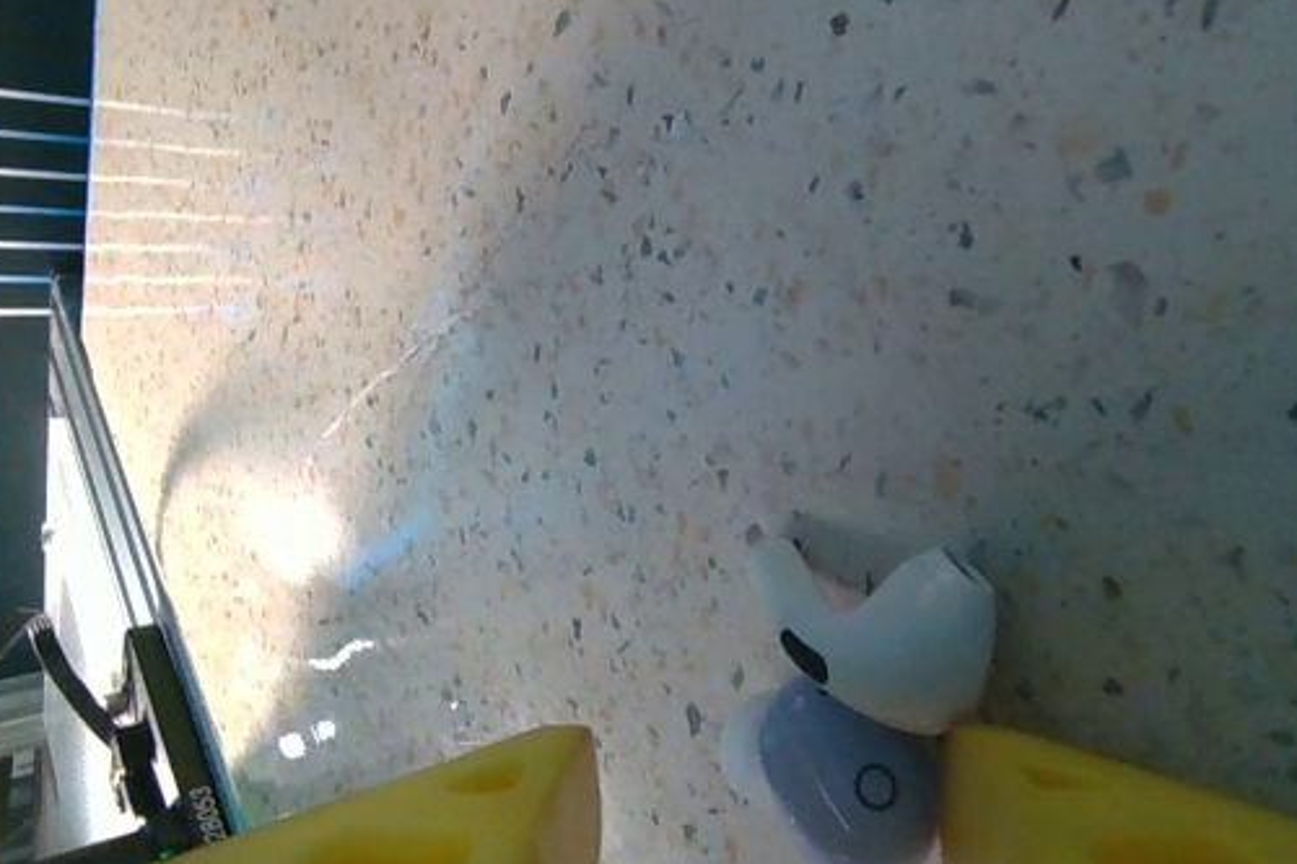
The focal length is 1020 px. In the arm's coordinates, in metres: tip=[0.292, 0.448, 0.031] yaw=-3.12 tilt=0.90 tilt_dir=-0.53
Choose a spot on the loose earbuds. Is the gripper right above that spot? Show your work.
Loose earbuds: pixel (880, 652)
Going straight down, the gripper lands at: (808, 761)
Error right in the image ≈ 0.007 m
Error up in the image ≈ 0.012 m
Image right, in the arm's axes = (cos(yaw), sin(yaw)) = (cos(-3.12), sin(-3.12)) = (-1.000, -0.022)
Image up, in the arm's axes = (-sin(yaw), cos(yaw)) = (0.022, -1.000)
Move = error right * image right + error up * image up = 0.007 * (-1.000, -0.022) + 0.012 * (0.022, -1.000) = (-0.007, -0.012) m
New position = tip + move = (0.292, 0.448) + (-0.007, -0.012) = (0.285, 0.436) m
Length of the move = sqrt((-0.007)^2 + (-0.012)^2) = 0.014 m
Lined up (within 0.02 m)? 0.014 < 0.02, so yes
